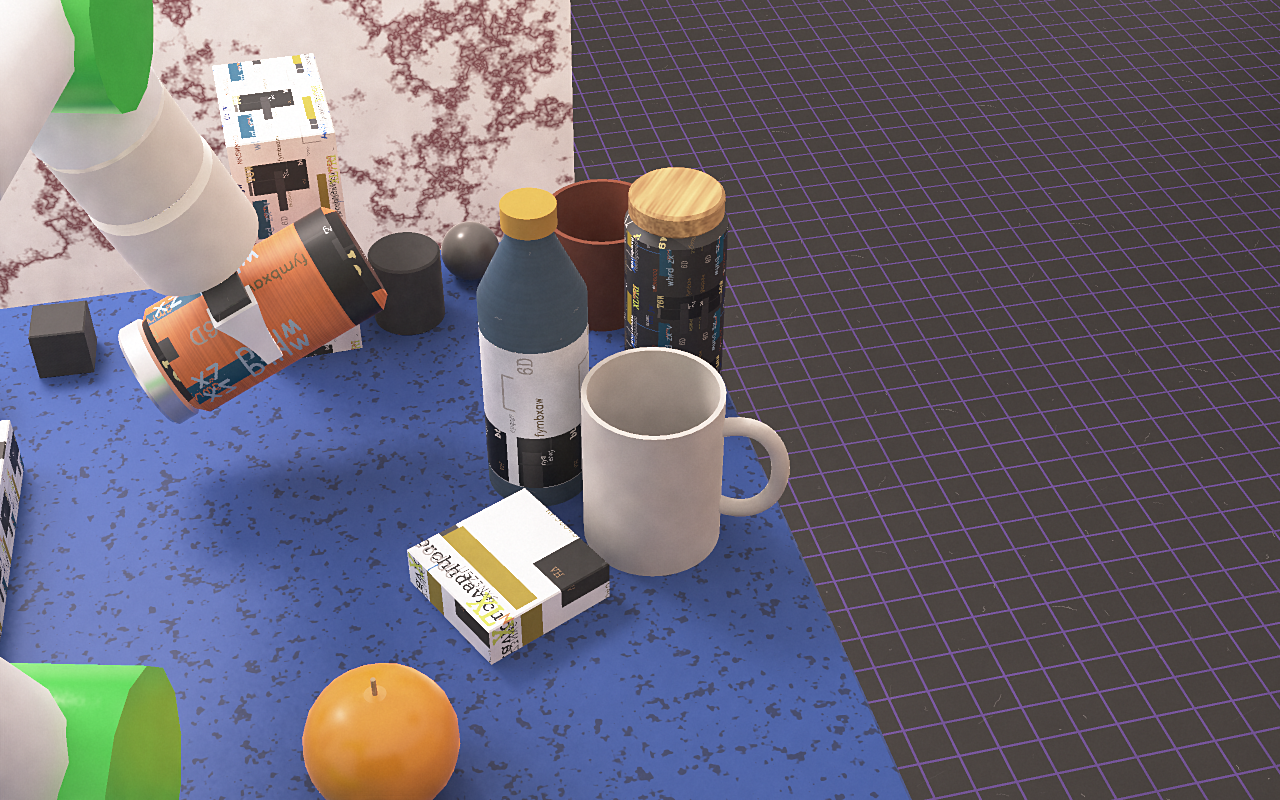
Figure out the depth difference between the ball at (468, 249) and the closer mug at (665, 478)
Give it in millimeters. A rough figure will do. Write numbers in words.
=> Two hundred thirty-two millimetres.
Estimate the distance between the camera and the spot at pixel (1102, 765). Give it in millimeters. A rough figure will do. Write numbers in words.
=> One thousand five hundred ninety-four millimetres.
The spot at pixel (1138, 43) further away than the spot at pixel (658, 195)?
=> Yes.
